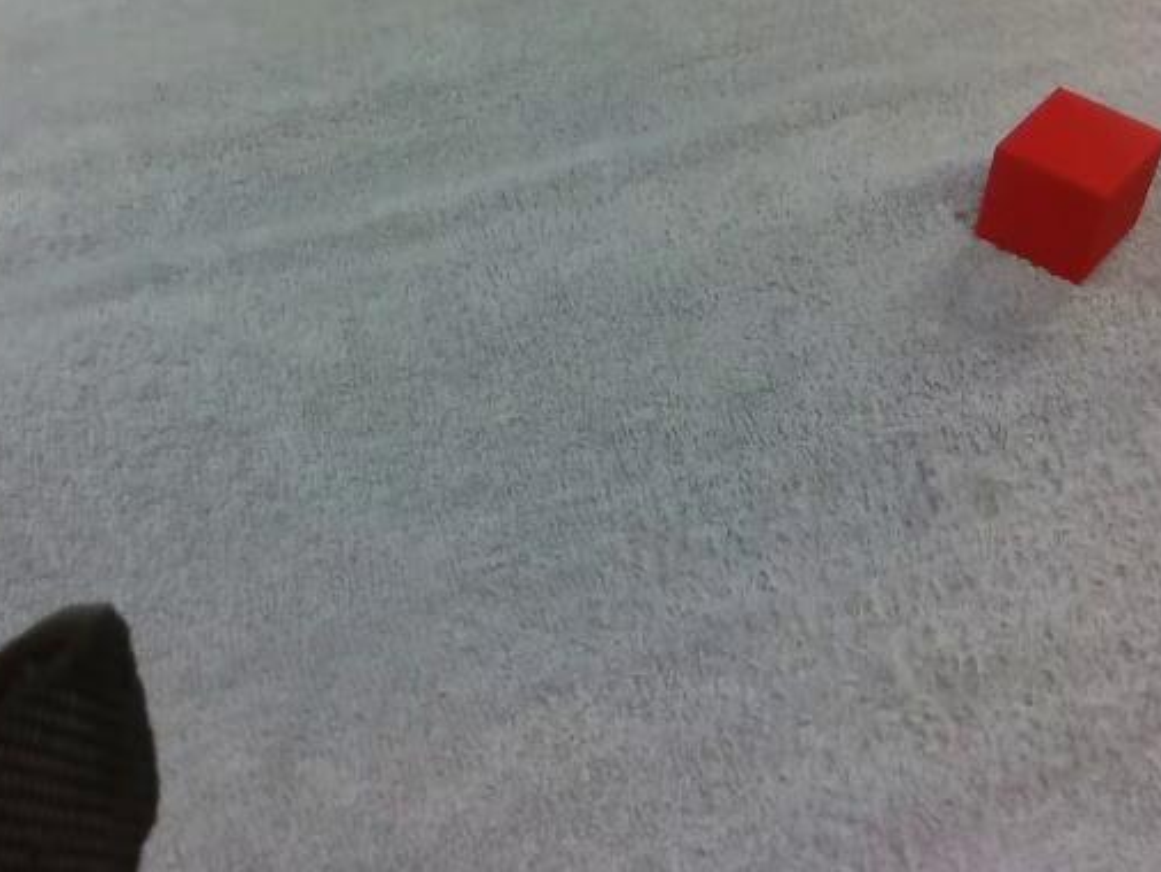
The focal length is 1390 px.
Edge to edge, the red cube spans 54 millimetres.
From the viewpoint of this photo, the red cube is 434 millimetres away.
